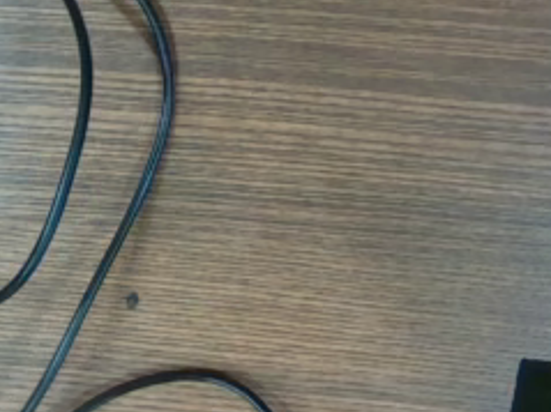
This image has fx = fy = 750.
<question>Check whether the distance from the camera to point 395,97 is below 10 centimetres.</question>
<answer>No</answer>
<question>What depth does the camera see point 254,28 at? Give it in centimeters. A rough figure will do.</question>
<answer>About 24 centimetres</answer>
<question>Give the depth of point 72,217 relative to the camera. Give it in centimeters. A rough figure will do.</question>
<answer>About 24 centimetres</answer>
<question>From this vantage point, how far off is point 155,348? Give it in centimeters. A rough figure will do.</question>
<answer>About 25 centimetres</answer>
